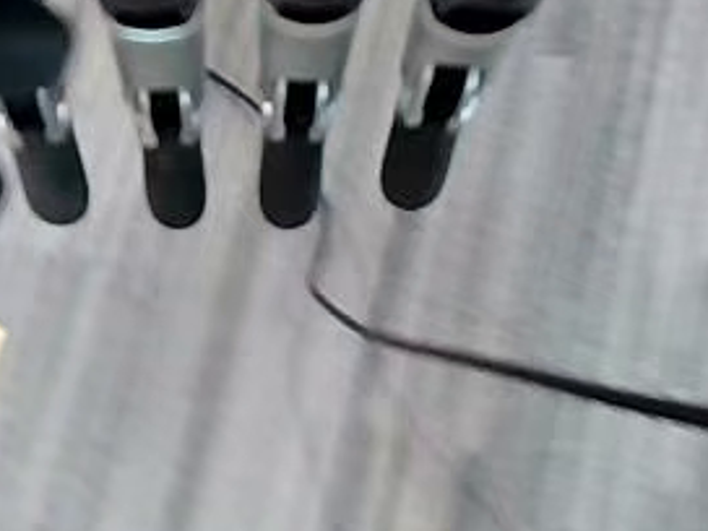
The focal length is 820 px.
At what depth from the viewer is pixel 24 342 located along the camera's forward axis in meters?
0.652

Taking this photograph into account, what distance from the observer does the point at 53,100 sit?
151mm

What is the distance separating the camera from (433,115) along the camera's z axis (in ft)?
0.529

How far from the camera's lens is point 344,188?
0.701 metres

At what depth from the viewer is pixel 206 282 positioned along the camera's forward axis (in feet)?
2.205

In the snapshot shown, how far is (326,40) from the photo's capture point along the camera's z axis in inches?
6.11

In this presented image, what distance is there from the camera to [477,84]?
5.97 inches

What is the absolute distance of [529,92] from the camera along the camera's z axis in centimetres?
72.1

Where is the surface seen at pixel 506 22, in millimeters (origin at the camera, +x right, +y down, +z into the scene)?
(22, -35, 131)

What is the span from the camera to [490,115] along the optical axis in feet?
2.341
